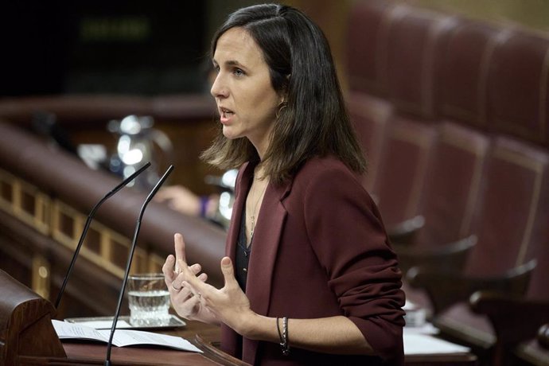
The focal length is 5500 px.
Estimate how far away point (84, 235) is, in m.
9.462
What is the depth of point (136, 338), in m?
9.432
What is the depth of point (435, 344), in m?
10.225
